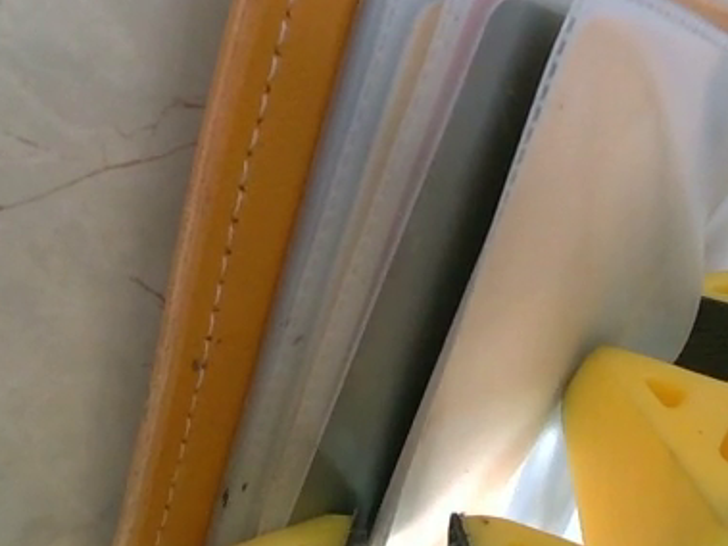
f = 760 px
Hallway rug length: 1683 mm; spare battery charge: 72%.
Q1. Tell me the distance between the spot at [127, 410] and the spot at [550, 450]. Answer in centimetres. Answer in JSON.
A1. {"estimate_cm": 6.9}

Q2. is the spot at [513, 124] further away than 6.1 cm from cam
Answer in JSON.
A2. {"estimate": true}

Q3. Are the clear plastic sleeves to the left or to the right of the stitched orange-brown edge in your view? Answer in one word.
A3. Right

Q4. How far away does the open card holder at [260, 93] sit from the point where this was shot in centimetres? Answer in JSON.
A4. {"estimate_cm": 6.2}

Q5. How long would a straight line from the open card holder at [260, 93] to the spot at [652, 191] be in centimetres? Answer in JSON.
A5. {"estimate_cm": 6.0}

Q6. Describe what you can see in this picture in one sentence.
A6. A close-up of an open holder with a stitched orange-brown cover and clear plastic sleeves, on a pale surface with thin reddish-brown veins, with yellow gripper fingers at the lower right and bottom edge.

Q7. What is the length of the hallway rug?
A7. 1683 mm

